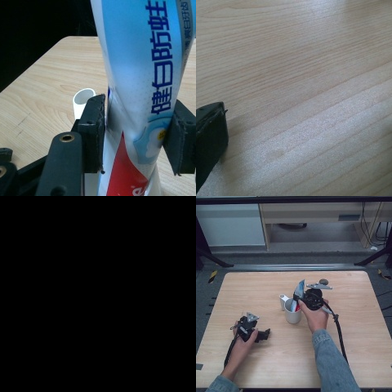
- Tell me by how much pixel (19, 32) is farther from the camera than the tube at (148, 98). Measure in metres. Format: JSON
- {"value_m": 1.16}
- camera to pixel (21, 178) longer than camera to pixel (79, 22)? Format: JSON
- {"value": false}
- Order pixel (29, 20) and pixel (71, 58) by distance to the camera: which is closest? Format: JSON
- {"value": "pixel (71, 58)"}
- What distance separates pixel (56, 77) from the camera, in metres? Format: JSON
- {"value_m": 0.40}
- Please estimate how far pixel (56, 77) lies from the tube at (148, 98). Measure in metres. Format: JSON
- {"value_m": 0.35}
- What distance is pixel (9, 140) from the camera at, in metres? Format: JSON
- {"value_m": 0.32}
